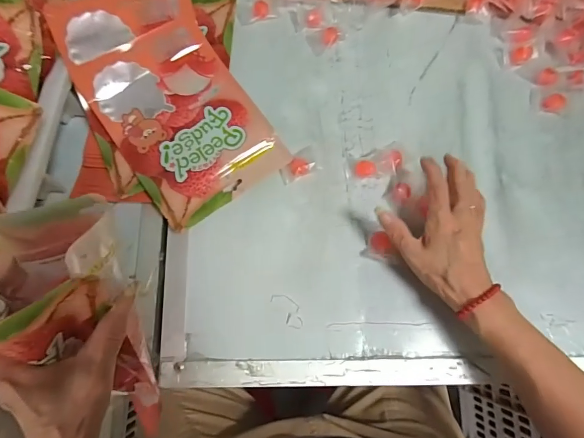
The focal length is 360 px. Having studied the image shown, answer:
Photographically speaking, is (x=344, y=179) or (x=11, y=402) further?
(x=344, y=179)

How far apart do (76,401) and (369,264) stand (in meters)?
0.289

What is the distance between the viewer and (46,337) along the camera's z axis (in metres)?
0.205

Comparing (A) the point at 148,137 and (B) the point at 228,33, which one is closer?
(A) the point at 148,137

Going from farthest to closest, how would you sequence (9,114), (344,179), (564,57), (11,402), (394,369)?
1. (564,57)
2. (344,179)
3. (394,369)
4. (9,114)
5. (11,402)

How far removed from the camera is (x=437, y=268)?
13.78 inches

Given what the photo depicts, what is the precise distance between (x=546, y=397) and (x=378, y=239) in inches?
7.50

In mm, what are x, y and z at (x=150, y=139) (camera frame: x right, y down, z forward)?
(-162, -91, 409)

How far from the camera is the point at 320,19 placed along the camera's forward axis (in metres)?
0.476

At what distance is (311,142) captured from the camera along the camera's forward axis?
43.4 cm

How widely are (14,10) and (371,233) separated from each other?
40.9cm

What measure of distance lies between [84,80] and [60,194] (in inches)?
5.37

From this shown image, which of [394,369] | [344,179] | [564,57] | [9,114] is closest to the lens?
[9,114]

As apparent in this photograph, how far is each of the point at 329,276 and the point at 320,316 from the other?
0.043 meters

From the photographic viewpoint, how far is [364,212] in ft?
1.374

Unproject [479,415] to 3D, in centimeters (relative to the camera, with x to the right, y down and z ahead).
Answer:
(47.3, 49.6, 95.0)

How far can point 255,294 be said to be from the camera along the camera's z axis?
0.393 meters

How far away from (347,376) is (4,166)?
0.383 meters

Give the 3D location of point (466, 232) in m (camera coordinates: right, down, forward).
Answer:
(0.169, 0.012, 0.360)

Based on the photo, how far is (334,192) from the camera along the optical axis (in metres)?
0.422

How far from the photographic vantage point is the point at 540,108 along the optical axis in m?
0.461

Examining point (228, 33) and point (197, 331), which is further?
point (228, 33)

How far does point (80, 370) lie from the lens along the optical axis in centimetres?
22.5
